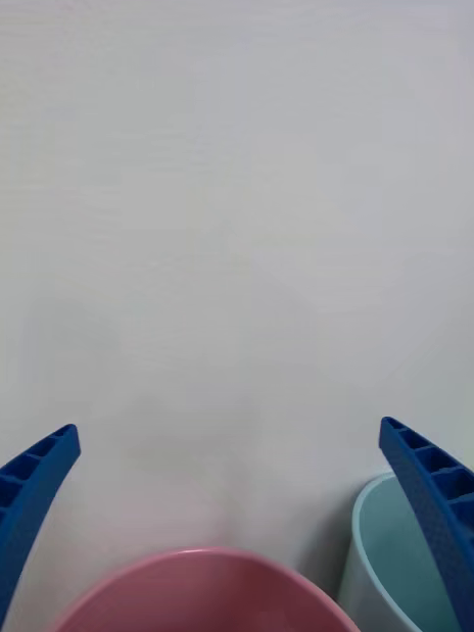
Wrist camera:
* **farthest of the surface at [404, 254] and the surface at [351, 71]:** the surface at [404, 254]
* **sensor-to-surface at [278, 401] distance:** 10.3 inches
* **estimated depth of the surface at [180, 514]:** 10.4 inches
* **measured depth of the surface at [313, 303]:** 9.7 inches
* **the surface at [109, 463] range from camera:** 9.3 inches
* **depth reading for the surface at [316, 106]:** 8.4 inches
